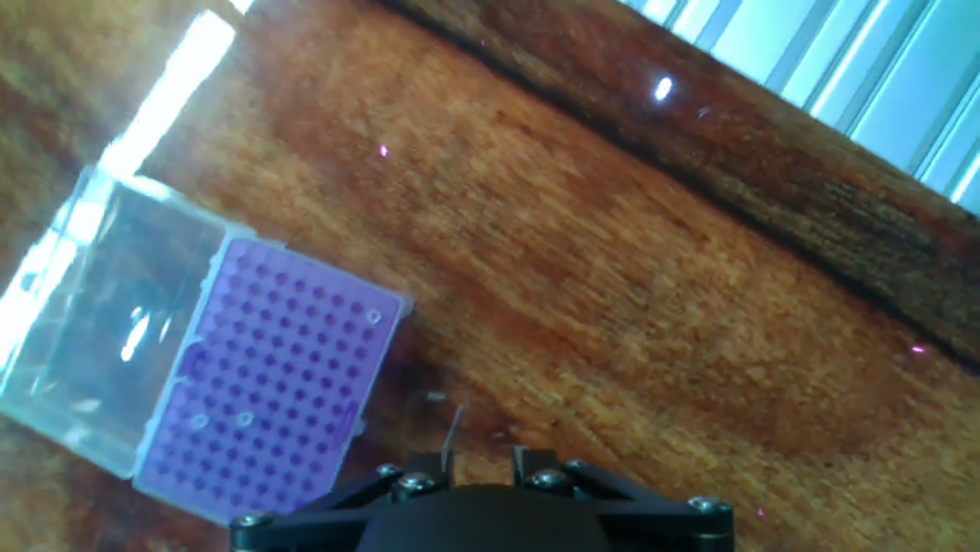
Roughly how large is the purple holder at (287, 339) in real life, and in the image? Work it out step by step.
Physical span ≈ 12.1 cm
Edges: (213, 520), (321, 264)
Span in pixels = √((321 - 213)² + (520 - 264)²) = 278 px
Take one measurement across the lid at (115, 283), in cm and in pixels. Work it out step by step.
Physical span ≈ 13.7 cm
Edges: (43, 433), (163, 186)
Span in pixels = √((163 - 43)² + (433 - 186)²) = 275 px
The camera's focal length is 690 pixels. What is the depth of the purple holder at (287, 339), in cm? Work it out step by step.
Depth = focal length × physical span / span in pixels = 690 × 12.1 / 278 = 30.0 cm
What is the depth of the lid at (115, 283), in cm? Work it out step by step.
Depth = focal length × physical span / span in pixels = 690 × 13.7 / 275 = 34.4 cm
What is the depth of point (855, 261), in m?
0.339
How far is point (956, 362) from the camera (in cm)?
33.7
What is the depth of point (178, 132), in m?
0.353
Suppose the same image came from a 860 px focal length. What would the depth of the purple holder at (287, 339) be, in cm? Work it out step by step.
Depth = focal length × physical span / span in pixels = 860 × 12.1 / 278 = 37.4 cm
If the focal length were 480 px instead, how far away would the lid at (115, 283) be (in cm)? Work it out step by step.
Depth = focal length × physical span / span in pixels = 480 × 13.7 / 275 = 23.9 cm
